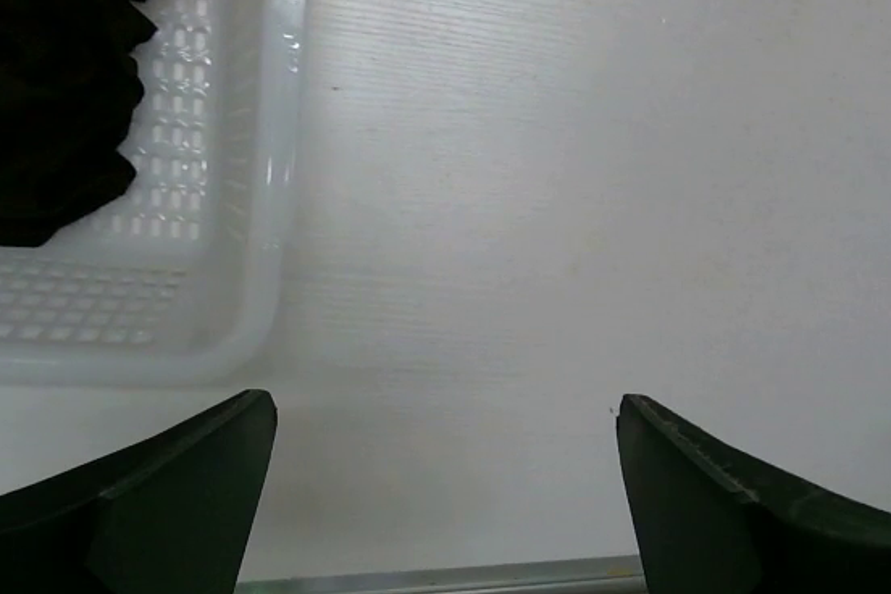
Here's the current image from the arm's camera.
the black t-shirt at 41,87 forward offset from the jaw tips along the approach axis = 17 cm
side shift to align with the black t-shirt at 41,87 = 18 cm to the left
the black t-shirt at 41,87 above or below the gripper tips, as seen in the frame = above
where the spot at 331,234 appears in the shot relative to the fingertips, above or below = above
